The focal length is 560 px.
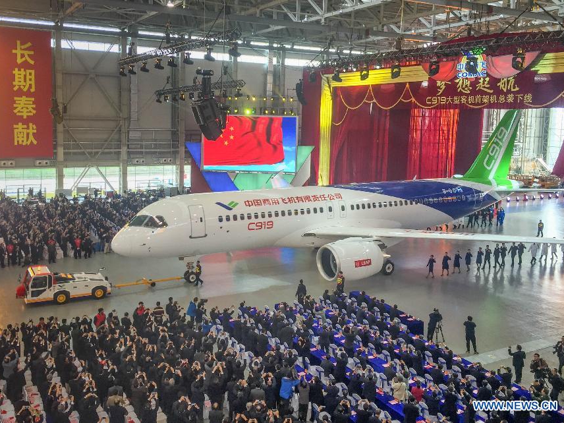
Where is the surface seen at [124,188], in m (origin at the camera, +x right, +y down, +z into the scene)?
(-11.85, -1.76, 42.02)

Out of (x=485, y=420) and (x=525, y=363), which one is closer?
(x=485, y=420)

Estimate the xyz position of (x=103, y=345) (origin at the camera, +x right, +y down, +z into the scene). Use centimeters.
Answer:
(-439, 329, 1373)

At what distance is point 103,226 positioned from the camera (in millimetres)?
27438

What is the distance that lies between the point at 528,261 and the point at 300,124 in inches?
1057

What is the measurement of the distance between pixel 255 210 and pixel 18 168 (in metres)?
23.3

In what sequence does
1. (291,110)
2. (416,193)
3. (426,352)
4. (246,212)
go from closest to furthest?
(426,352), (246,212), (416,193), (291,110)

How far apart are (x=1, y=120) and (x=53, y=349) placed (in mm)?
25264

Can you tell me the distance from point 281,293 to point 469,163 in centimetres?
2576

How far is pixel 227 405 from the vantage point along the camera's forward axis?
12.4 metres

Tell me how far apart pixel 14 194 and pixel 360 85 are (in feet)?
84.3

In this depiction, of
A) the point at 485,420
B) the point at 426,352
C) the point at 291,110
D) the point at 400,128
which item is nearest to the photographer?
the point at 485,420

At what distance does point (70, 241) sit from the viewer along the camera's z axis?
83.8 ft

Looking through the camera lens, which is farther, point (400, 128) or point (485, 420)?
point (400, 128)

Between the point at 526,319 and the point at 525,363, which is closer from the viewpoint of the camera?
the point at 525,363

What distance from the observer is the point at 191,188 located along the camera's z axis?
42.6 meters

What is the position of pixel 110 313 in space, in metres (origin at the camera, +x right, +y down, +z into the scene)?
(-4.76, 2.84, 15.52)

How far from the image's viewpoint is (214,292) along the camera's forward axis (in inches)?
801

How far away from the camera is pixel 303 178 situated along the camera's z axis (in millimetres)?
44881

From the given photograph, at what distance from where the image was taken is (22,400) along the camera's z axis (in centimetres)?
1066

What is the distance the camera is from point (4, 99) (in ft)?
112

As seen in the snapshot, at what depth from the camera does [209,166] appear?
40.4 m

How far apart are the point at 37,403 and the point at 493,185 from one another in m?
24.5
